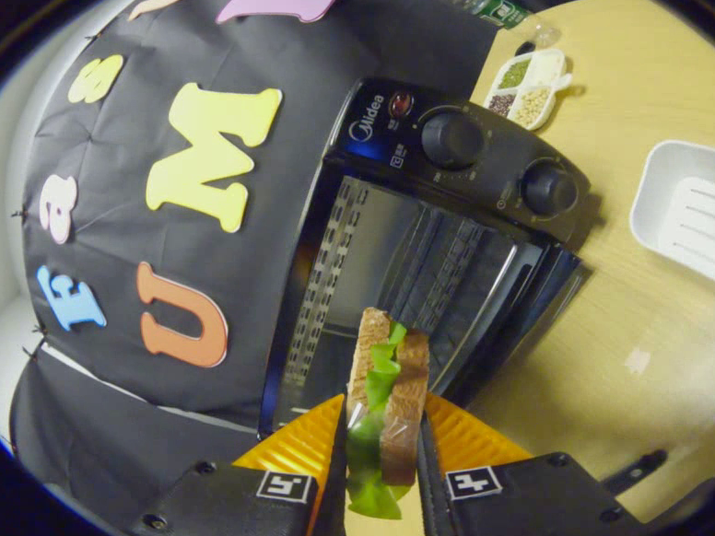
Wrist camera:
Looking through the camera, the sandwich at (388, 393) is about eleven centimetres away.
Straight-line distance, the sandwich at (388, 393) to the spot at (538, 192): fifteen centimetres.
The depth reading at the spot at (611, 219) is sixteen centimetres.
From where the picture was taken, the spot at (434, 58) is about forty-two centimetres away.
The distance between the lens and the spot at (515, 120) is twenty-eight centimetres.
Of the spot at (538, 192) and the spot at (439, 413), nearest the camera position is the spot at (439, 413).
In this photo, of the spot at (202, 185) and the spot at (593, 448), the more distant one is the spot at (202, 185).
